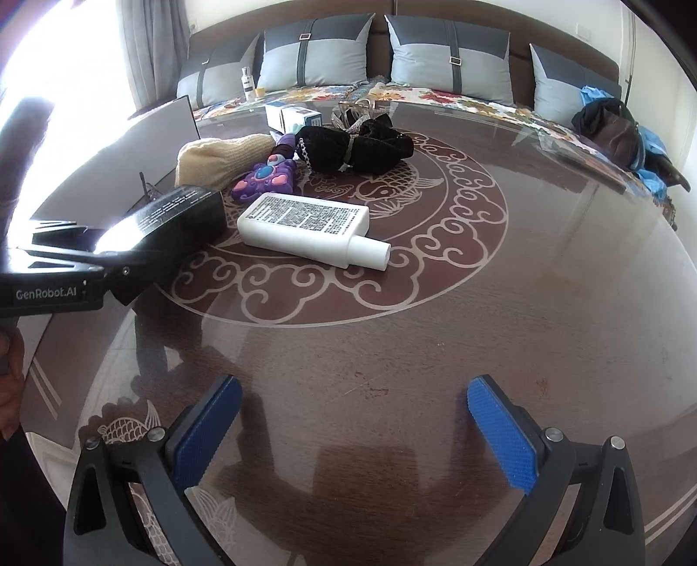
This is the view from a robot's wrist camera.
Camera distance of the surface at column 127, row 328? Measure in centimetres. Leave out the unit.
14.0

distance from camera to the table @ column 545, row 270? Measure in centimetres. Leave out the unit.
15.3

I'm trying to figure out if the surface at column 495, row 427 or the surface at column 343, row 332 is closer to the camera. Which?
surface at column 495, row 427

